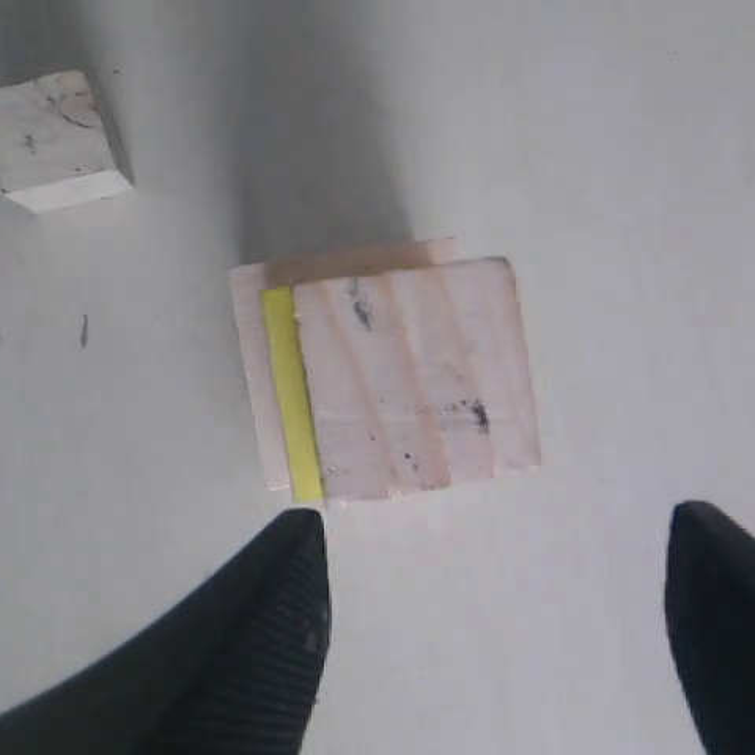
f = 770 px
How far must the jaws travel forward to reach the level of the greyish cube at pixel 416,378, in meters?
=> 0.064 m
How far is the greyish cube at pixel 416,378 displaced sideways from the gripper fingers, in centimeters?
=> left by 1.8 cm
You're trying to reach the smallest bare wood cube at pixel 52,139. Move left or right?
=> left
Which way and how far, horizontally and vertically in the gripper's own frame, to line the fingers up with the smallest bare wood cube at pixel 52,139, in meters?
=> left by 0.170 m / up by 0.043 m
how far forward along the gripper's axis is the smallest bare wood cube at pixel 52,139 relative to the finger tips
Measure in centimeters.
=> 21.7 cm
